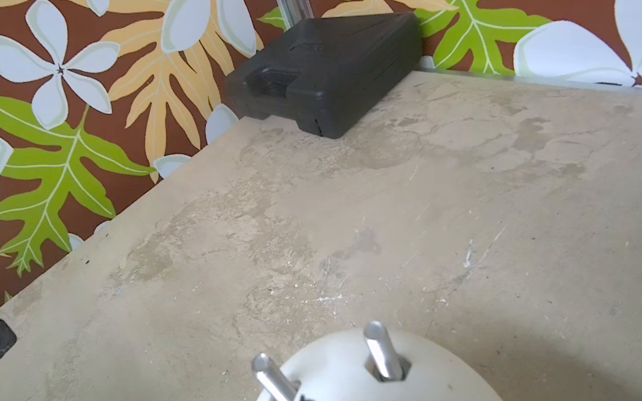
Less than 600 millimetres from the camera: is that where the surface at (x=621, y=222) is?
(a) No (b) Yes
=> b
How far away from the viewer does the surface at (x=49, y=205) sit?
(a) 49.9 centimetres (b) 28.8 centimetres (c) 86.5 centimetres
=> a
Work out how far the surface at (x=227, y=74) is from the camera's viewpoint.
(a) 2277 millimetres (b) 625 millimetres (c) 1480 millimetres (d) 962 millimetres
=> b
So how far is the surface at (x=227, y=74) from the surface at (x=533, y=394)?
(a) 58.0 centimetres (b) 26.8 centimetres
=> a
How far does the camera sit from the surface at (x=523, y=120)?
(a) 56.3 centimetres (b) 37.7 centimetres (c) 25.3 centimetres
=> b
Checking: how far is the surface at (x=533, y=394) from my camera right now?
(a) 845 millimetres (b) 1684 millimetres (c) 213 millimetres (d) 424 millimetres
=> c
